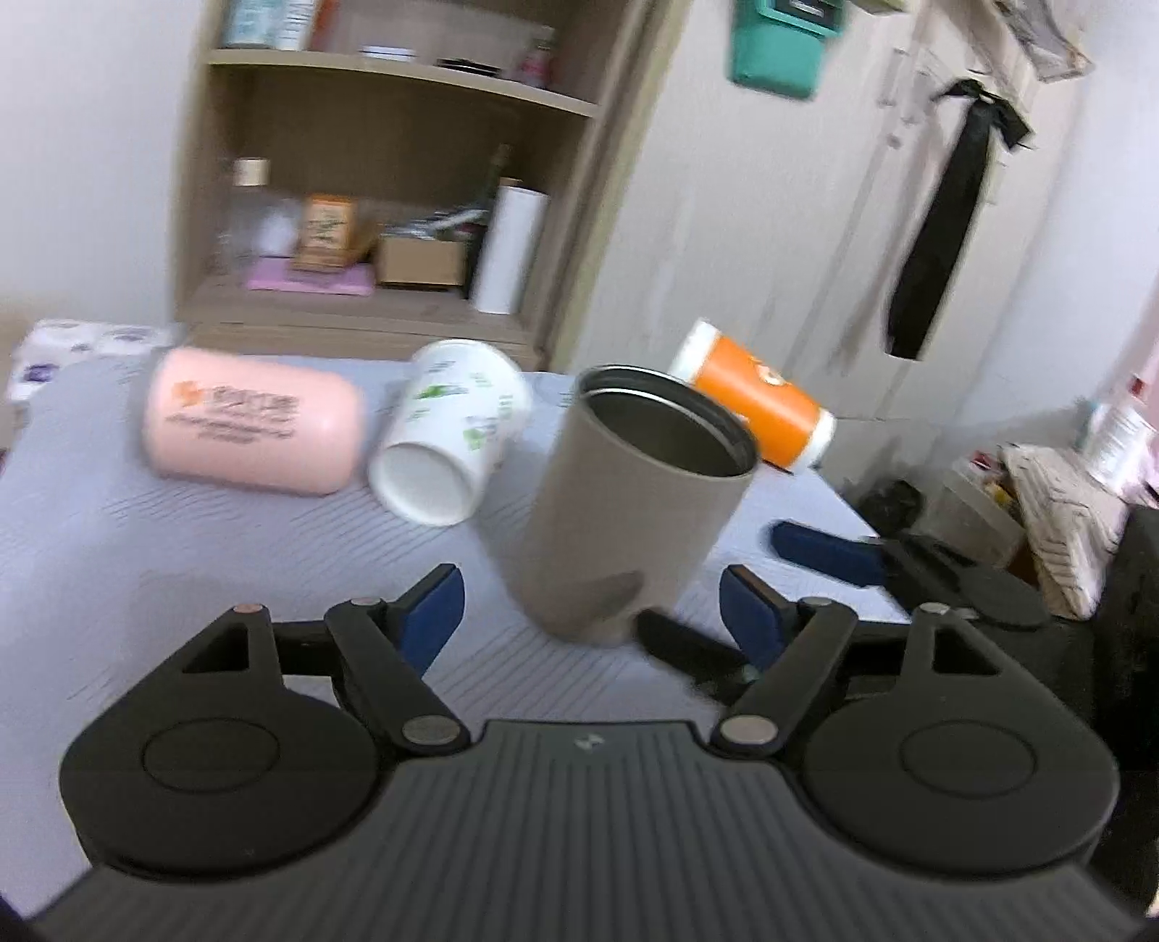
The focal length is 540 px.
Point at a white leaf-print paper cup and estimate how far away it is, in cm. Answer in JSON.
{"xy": [464, 403], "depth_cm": 25.3}
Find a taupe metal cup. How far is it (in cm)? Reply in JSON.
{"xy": [650, 469], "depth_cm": 17.2}
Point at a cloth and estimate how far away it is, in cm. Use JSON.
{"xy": [159, 570], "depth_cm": 17.2}
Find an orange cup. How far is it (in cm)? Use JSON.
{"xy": [790, 430], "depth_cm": 40.4}
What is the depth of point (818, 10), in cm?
43.6
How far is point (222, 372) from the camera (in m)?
0.20
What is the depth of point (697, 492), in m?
0.18
